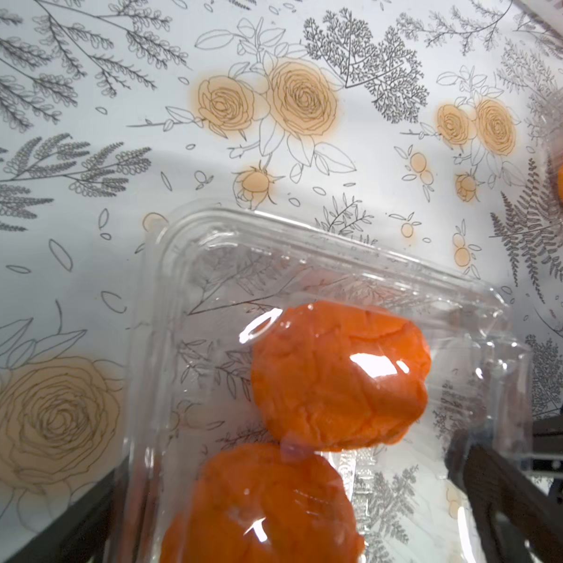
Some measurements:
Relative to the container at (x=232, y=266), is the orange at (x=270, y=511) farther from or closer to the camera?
Closer
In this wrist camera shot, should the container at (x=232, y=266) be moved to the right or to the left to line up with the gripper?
Right
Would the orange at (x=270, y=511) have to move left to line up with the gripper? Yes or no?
No
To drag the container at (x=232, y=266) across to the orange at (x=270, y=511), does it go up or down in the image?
Down
